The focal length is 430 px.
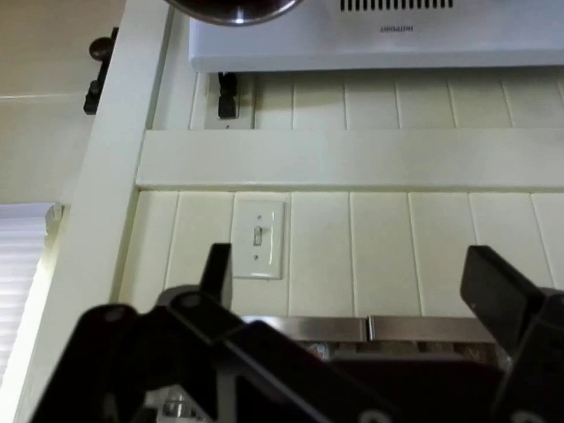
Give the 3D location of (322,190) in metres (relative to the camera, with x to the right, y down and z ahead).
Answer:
(0.057, -0.030, 0.617)

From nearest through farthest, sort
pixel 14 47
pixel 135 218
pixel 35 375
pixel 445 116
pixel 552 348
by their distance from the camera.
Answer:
pixel 552 348 → pixel 35 375 → pixel 135 218 → pixel 445 116 → pixel 14 47

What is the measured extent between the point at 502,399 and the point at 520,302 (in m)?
0.062

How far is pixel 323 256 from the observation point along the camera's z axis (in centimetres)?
57.6

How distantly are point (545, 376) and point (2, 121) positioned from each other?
3.253 ft

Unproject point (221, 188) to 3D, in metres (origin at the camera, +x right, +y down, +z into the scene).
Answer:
(-0.087, -0.033, 0.620)

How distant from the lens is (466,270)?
16.2 centimetres

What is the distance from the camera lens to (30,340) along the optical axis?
2.039 feet

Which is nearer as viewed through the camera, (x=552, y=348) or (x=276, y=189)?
(x=552, y=348)

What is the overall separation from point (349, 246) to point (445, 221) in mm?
134

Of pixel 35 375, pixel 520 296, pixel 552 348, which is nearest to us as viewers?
pixel 552 348

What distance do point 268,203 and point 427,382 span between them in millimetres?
524

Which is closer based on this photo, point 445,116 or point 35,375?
point 35,375

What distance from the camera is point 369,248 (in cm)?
58.0

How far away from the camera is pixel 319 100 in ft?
2.277

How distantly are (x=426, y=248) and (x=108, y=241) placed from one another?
428 millimetres

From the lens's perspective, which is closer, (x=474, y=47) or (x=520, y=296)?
(x=520, y=296)

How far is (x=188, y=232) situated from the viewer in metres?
0.596

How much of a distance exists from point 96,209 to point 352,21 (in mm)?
454

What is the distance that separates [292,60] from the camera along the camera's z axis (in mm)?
631

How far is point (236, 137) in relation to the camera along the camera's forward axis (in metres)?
0.650

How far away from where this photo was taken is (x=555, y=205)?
1.967ft

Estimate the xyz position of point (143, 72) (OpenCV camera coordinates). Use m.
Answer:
(-0.228, -0.229, 0.703)
